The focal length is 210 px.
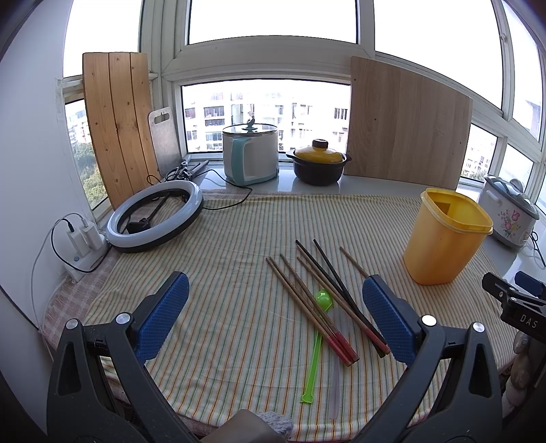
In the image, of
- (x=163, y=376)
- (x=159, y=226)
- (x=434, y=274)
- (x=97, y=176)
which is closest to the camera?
(x=163, y=376)

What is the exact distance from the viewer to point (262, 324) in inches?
9.89

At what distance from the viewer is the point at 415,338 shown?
2.09 inches

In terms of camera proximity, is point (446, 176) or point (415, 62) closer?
point (415, 62)

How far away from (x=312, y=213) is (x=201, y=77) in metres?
0.587

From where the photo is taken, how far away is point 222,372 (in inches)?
7.52

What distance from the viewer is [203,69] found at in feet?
1.794

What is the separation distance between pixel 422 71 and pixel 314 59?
0.442 meters

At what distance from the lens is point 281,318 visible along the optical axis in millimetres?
260

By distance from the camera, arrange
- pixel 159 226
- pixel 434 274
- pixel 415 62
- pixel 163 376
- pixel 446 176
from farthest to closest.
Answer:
pixel 446 176 > pixel 415 62 > pixel 159 226 > pixel 434 274 > pixel 163 376

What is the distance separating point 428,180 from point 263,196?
2.100 feet

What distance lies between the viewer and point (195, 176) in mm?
646

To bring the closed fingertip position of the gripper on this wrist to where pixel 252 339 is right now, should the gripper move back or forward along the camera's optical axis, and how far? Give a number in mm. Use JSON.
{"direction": "forward", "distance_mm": 102}

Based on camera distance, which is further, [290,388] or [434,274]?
[434,274]

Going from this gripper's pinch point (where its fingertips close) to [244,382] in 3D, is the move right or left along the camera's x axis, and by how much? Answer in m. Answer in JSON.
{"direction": "left", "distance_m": 0.032}

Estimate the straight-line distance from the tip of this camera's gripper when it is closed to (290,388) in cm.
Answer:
16.7

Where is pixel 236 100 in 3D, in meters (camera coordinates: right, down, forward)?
(-0.133, -0.417, 0.668)

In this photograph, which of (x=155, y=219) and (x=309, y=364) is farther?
(x=155, y=219)

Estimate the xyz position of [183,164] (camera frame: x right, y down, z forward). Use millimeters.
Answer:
(-329, -190, 708)

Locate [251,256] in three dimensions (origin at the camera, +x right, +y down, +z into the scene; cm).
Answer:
(-3.8, 7.0, 35.8)

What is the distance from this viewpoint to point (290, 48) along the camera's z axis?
0.504 metres

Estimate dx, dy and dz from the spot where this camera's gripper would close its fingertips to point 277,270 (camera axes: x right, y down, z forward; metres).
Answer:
(0.008, 0.053, 0.200)

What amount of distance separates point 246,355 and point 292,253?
198 mm

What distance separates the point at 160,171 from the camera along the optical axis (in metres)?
0.634

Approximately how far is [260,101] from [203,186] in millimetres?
366

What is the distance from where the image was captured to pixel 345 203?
19.89 inches

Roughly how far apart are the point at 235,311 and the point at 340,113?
27.81 inches
